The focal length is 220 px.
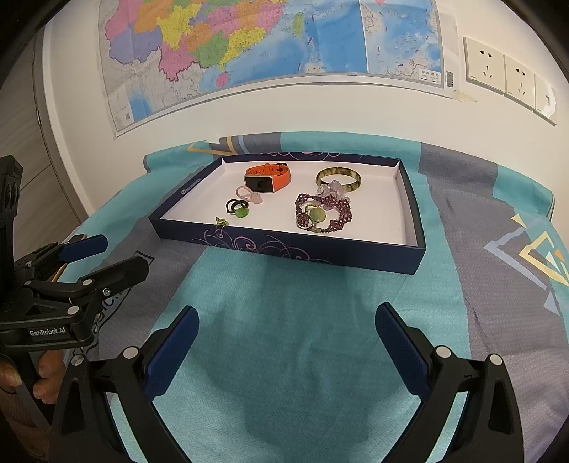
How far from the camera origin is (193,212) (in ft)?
0.908

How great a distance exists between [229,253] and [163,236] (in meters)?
0.106

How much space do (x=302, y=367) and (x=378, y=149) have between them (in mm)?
342

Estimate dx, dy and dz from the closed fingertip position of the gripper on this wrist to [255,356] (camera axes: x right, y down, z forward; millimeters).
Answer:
(-22, 38, 4)

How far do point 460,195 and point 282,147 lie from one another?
31.6cm

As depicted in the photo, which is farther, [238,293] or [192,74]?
[192,74]

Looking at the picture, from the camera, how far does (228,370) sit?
0.417 ft

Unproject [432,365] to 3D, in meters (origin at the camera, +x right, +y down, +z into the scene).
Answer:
(0.052, 0.042, 0.056)

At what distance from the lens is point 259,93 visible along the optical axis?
338mm

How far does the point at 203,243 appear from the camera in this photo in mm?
224

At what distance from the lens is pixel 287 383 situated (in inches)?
4.62

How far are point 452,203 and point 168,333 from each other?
12.63 inches

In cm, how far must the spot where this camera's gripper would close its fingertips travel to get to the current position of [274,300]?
3.9

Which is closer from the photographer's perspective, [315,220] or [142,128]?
[315,220]

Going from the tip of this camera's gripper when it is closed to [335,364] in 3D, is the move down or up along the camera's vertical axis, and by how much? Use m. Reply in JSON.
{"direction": "down", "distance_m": 0.039}

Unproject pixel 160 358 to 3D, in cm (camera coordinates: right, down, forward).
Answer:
(-4.7, 4.2, 6.4)

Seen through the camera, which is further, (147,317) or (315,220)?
(315,220)

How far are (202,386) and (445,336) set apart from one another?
0.175 metres

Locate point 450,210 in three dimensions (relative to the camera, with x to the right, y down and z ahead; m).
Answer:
(0.209, -0.045, 0.216)

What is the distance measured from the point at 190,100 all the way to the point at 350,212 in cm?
44.0

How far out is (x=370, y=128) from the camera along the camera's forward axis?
0.318 metres

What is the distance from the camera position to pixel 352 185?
0.851 ft

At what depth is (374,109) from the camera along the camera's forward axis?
29.3 cm

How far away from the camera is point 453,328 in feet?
0.388

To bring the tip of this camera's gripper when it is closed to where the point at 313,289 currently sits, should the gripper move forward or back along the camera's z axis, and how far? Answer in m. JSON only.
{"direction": "forward", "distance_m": 0.040}

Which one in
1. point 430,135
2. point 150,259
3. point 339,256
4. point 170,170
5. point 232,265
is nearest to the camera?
point 339,256

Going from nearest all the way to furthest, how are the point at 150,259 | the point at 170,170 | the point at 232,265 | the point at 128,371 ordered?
the point at 128,371 < the point at 232,265 < the point at 150,259 < the point at 170,170
